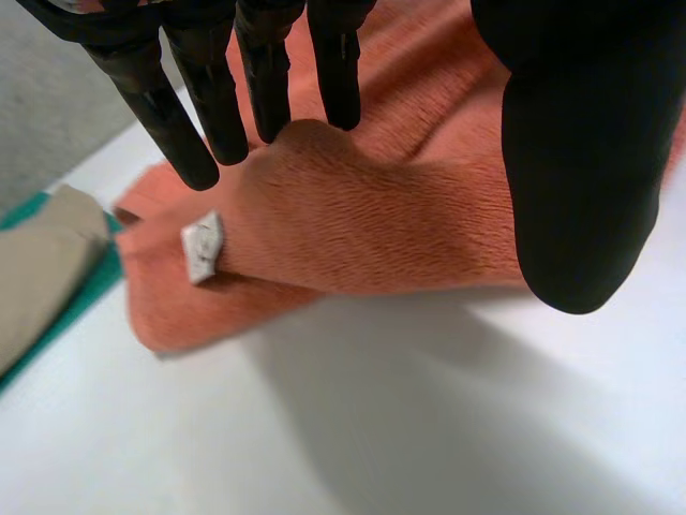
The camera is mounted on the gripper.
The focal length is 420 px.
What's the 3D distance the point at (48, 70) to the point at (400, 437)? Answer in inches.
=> 24.7
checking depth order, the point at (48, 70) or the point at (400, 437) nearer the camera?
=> point at (400, 437)
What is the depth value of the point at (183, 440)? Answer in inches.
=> 7.8
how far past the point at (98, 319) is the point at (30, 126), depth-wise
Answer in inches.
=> 10.6
